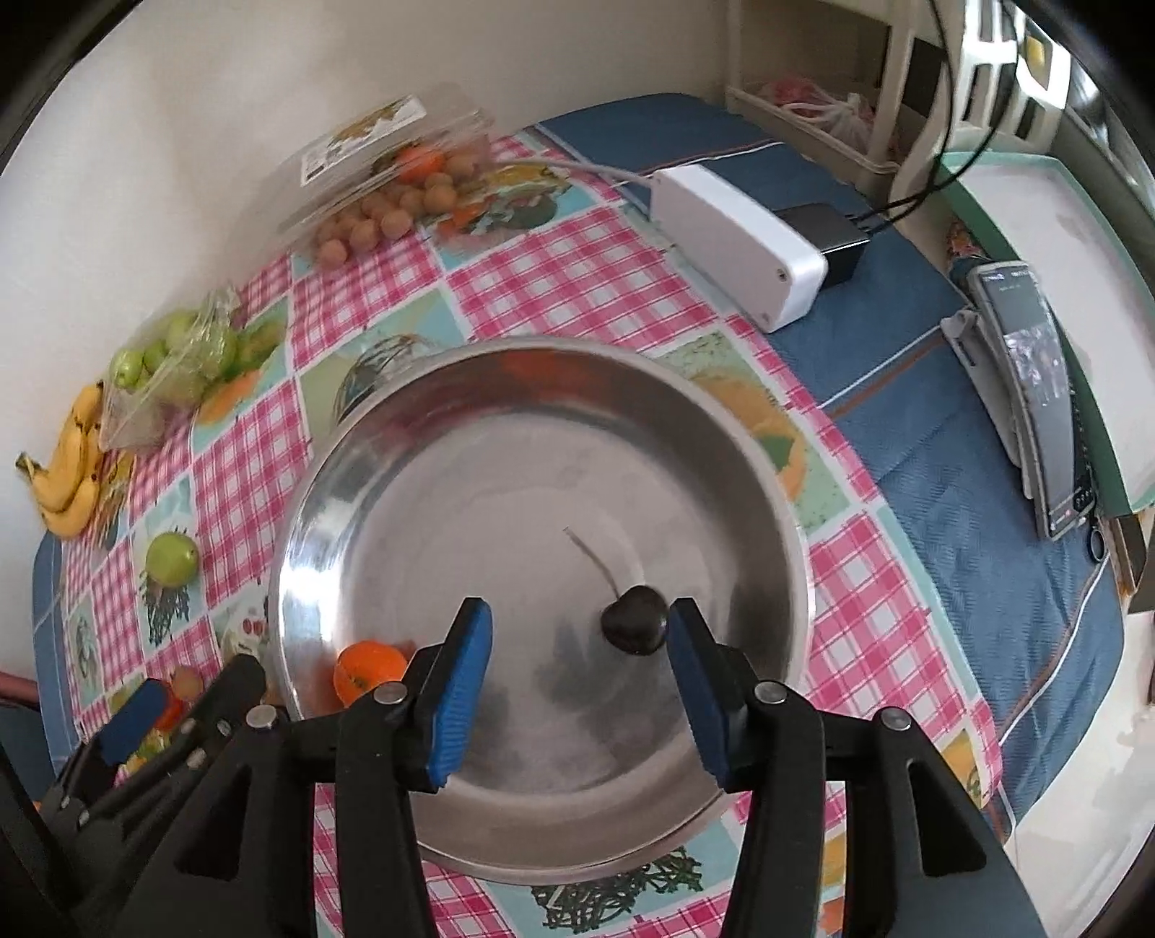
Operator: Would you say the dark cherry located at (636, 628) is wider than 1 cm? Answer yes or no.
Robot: Yes
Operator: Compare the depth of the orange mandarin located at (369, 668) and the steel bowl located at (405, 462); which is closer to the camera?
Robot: The orange mandarin
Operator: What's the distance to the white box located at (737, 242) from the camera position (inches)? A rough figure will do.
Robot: 8 in
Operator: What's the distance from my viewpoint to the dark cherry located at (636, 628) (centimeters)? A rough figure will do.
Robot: 16 cm
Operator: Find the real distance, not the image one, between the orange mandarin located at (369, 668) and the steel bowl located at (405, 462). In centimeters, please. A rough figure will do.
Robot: 10 cm
